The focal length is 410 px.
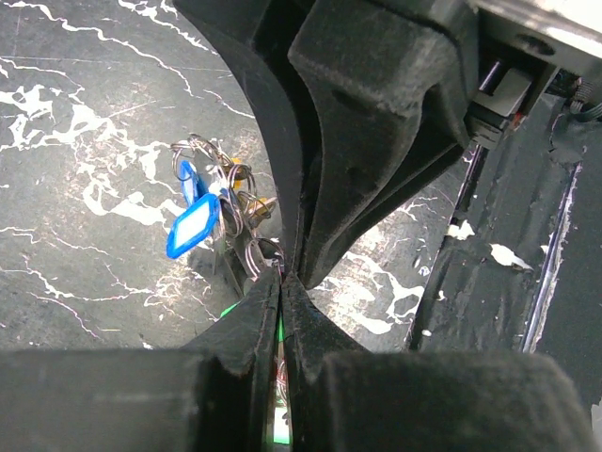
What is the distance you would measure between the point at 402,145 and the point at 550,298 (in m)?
0.247

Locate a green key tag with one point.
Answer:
(280,331)

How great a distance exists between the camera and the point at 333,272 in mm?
251

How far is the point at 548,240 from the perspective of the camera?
27.8 centimetres

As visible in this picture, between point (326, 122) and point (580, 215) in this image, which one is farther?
point (580, 215)

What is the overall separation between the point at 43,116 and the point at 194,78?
9.7cm

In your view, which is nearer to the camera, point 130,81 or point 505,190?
point 130,81

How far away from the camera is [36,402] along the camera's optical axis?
0.030 metres

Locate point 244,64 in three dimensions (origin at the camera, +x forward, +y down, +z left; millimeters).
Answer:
(83, -33, 12)

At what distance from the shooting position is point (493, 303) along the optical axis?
264 millimetres

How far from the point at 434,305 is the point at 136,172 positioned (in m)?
0.204

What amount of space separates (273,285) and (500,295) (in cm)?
20.0

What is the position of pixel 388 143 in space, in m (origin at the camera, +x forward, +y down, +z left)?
(0.075, -0.015, -0.016)

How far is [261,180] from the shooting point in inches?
10.16

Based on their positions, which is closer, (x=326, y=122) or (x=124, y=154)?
(x=326, y=122)

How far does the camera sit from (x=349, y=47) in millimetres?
59

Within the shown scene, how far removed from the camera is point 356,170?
0.096 metres

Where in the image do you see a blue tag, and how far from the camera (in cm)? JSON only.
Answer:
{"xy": [194, 226], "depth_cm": 18.6}

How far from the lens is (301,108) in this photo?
0.090 metres
